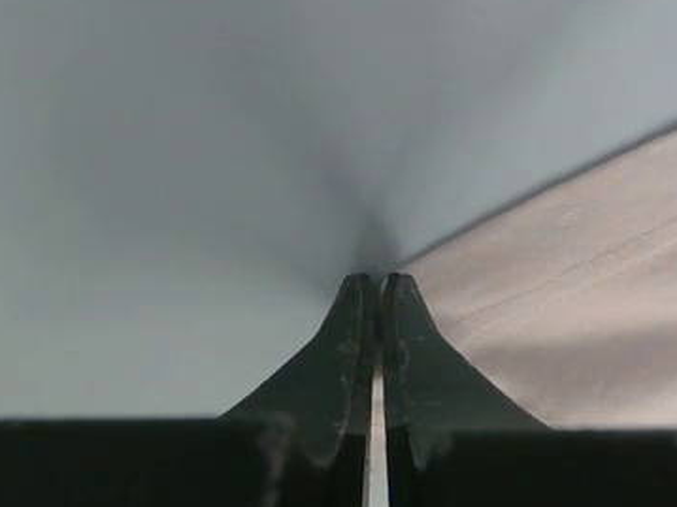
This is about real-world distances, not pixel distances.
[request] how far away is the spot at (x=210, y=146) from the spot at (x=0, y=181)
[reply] approx. 37 mm
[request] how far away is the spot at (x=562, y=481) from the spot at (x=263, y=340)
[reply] approx. 129 mm
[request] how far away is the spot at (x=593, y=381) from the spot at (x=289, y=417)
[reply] approx. 110 mm
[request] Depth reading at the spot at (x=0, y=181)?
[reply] approx. 134 mm
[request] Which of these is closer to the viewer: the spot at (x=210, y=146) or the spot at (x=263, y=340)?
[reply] the spot at (x=210, y=146)
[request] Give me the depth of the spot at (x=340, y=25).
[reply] approx. 127 mm
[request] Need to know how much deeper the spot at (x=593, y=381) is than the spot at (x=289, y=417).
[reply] approx. 88 mm
